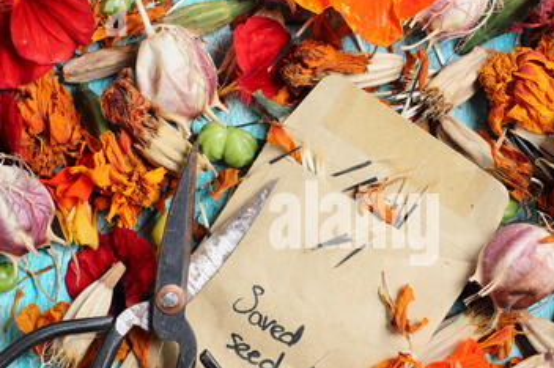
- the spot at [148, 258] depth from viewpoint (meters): 0.445
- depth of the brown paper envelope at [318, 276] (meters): 0.452
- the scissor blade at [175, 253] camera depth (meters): 0.422
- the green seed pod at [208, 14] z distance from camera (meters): 0.462
